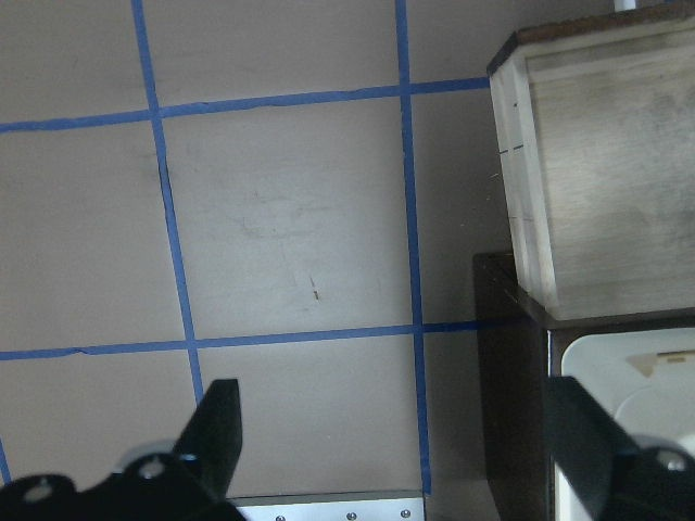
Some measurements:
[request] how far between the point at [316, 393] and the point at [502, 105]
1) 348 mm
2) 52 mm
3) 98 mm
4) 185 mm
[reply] 1)
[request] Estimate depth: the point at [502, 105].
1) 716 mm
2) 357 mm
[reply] 2)
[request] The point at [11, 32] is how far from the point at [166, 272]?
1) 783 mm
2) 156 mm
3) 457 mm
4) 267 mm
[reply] 4)
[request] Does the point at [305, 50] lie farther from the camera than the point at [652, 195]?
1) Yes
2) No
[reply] 1)
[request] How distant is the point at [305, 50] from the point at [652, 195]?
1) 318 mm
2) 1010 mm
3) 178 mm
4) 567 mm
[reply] 1)
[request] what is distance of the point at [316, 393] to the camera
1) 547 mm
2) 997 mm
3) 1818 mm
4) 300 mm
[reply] 1)
